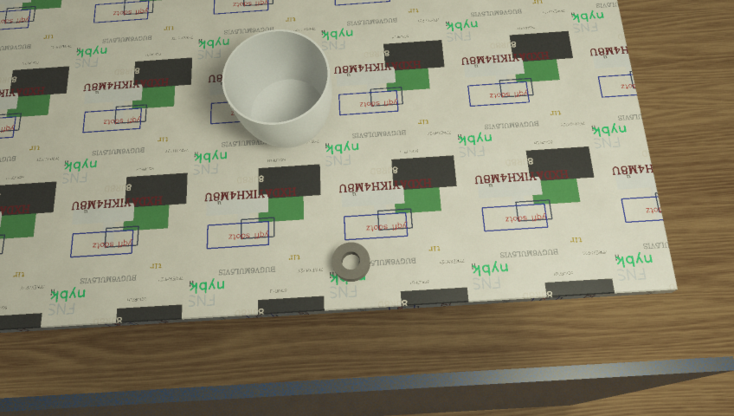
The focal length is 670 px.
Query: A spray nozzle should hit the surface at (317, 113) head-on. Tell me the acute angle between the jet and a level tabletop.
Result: 2°
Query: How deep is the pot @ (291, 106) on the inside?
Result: 13.4 centimeters
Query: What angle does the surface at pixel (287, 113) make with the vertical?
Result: 90°
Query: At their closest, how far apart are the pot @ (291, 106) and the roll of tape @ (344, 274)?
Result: 20.4 centimeters
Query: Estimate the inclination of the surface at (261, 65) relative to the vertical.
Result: 9°
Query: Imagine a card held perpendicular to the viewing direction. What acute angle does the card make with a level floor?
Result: 19°
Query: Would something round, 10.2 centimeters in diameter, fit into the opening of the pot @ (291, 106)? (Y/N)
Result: Y
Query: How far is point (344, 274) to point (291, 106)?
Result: 35.1 centimeters
